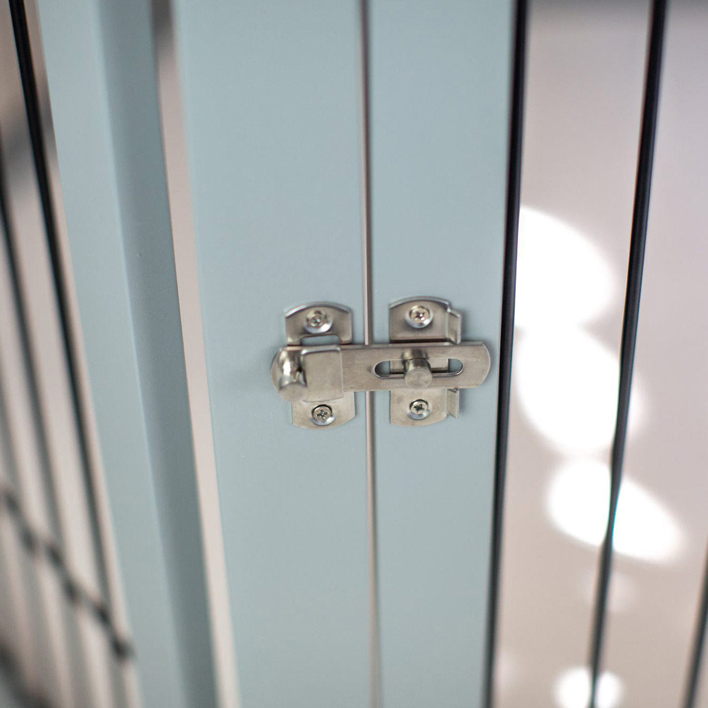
Estimate the physical length of the latch knob near (291, 377) from the picture. -> Around 1.7 cm, longest side.
What's the overall length of the metal door latch near (377, 367)? -> Somewhere around 7.3 cm.
What's the spatial distance between the metal door latch near (377, 367) and the latch knob near (291, 377)? -> 3.1 cm or so.
How far from the camera would you say the metal door latch near (377, 367) is? -> Around 34.2 cm.
